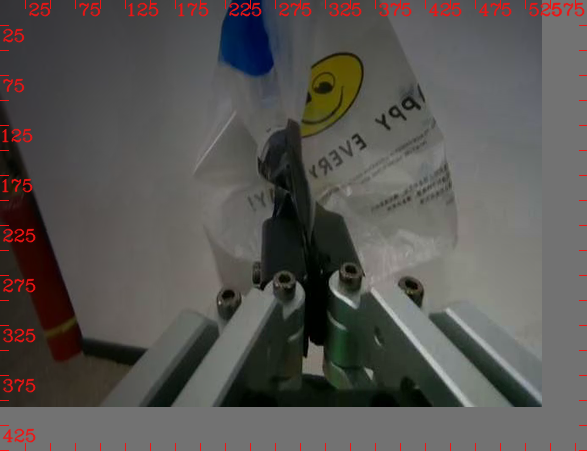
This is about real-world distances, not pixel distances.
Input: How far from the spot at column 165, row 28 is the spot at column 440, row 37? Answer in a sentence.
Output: It's about 455mm.
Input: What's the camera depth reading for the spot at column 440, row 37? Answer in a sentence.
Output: It's about 369mm away.
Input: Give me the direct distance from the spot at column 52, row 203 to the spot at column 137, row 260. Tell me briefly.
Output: Roughly 303mm.
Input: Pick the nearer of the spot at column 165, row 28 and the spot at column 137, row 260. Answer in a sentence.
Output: The spot at column 165, row 28 is closer to the camera.
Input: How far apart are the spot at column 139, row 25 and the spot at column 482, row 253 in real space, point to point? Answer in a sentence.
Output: It's about 665mm.
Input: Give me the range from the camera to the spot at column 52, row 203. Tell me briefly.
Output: 762mm.
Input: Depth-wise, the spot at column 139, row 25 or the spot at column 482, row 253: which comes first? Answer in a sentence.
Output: It looks like the spot at column 482, row 253 is nearer.
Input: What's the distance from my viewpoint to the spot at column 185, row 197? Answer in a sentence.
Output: It's 585mm away.
